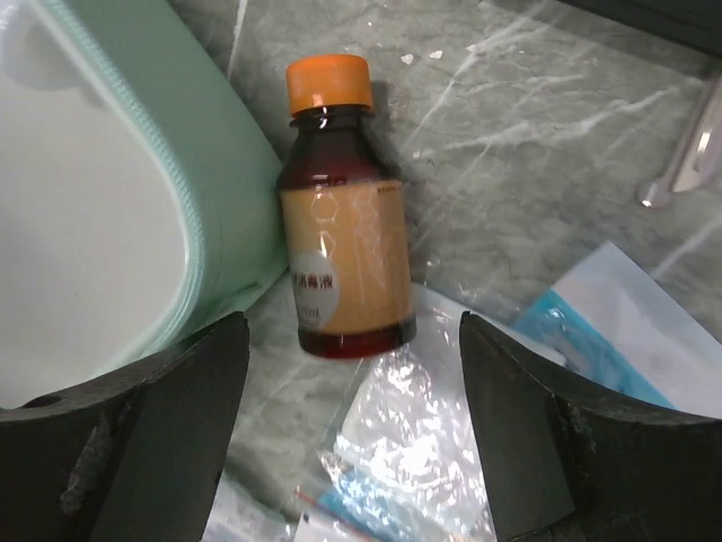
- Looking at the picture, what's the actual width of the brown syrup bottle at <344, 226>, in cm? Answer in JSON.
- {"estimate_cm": 4}
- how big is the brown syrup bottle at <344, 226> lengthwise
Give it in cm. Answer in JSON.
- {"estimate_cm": 10}
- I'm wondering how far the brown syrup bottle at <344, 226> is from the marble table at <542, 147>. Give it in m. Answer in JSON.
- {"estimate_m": 0.08}
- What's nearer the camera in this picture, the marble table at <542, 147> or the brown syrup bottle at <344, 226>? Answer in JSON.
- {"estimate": "brown syrup bottle"}
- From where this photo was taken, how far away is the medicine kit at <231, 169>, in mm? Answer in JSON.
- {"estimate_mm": 131}
